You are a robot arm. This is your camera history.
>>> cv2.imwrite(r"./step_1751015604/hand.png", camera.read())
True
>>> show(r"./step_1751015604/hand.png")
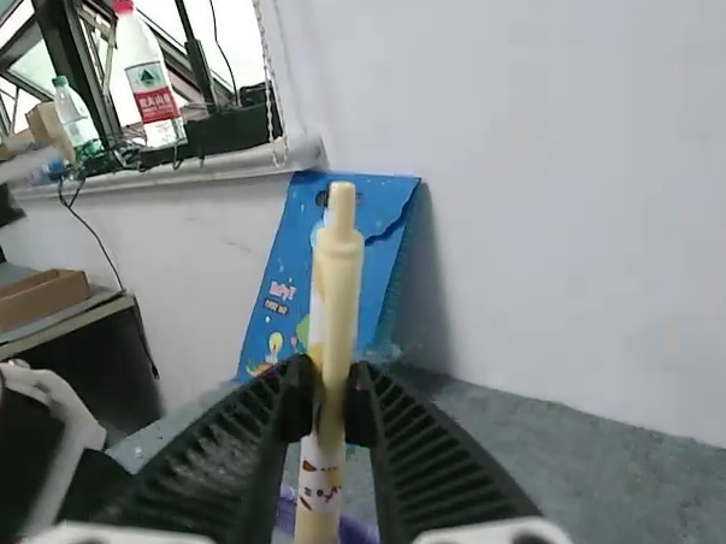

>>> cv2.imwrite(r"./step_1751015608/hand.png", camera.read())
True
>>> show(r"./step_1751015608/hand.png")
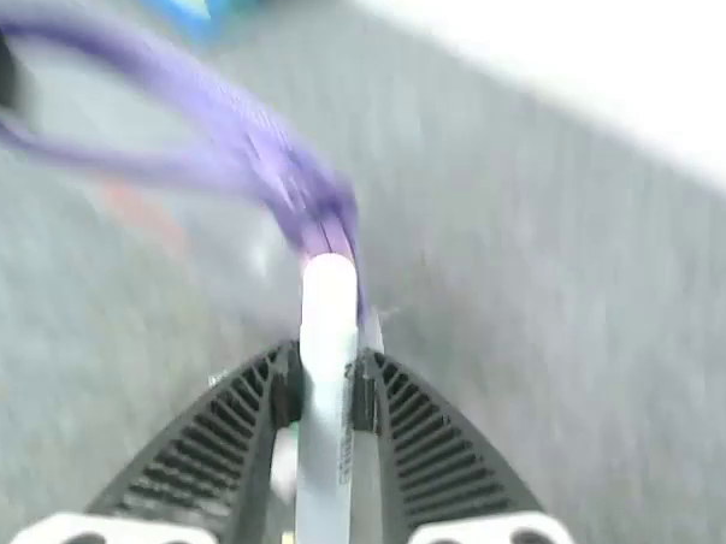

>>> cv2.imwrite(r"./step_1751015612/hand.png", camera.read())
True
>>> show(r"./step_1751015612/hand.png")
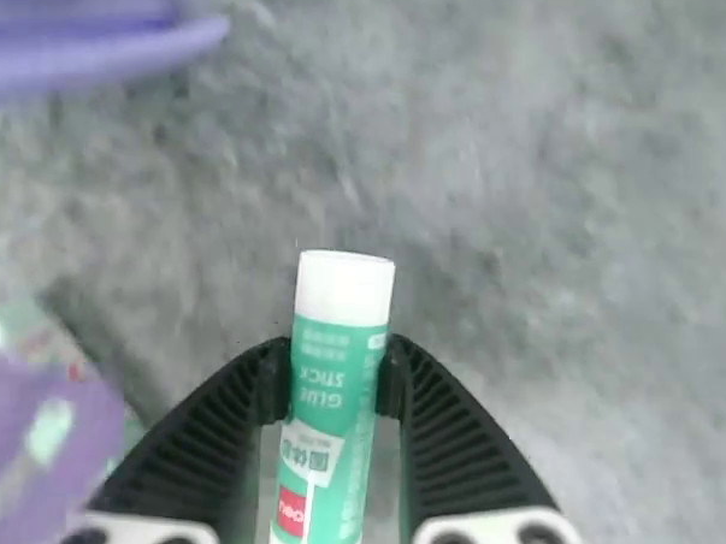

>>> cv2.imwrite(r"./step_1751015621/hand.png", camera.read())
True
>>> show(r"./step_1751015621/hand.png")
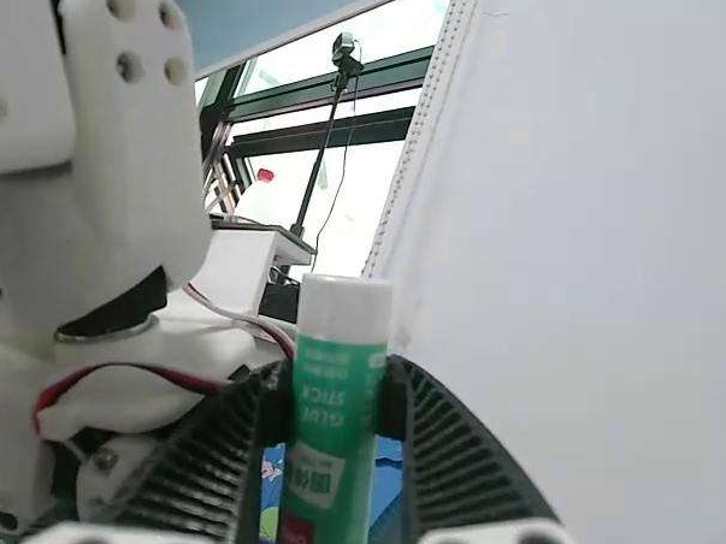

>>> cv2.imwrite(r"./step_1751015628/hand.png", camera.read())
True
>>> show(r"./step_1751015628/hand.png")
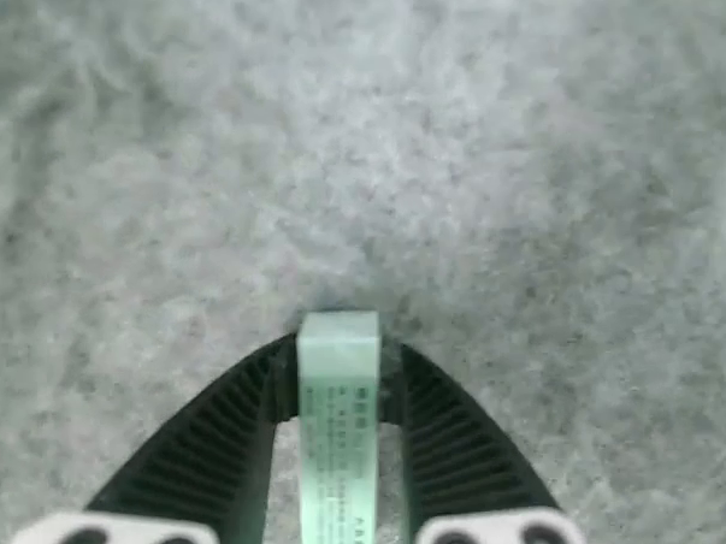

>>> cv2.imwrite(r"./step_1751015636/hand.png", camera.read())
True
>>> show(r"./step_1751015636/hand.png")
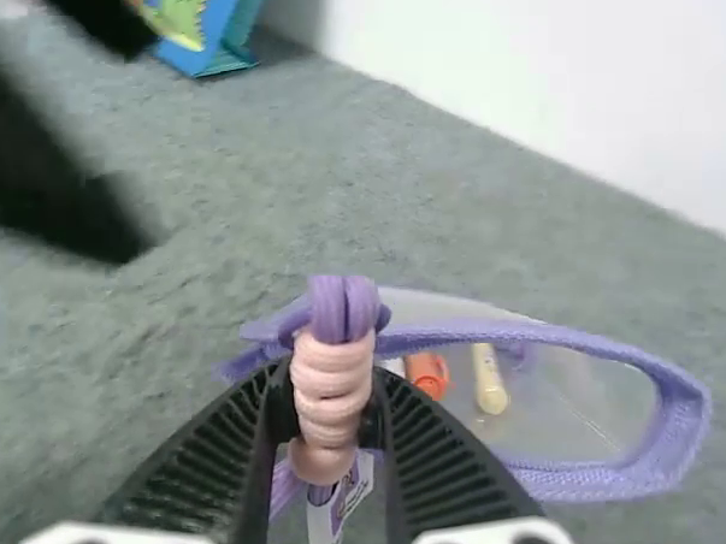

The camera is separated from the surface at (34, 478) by 25 cm.
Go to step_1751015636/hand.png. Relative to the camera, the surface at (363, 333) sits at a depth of 10 cm.
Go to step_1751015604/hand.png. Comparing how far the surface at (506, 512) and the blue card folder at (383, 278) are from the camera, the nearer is the surface at (506, 512).
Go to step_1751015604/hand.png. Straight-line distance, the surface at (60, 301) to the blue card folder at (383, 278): 102 cm.
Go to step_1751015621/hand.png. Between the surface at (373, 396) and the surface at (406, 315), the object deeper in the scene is the surface at (406, 315).
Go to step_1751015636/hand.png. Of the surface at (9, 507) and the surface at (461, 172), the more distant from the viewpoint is the surface at (461, 172).
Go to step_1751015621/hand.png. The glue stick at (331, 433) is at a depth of 12 cm.
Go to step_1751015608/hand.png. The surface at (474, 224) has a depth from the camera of 40 cm.
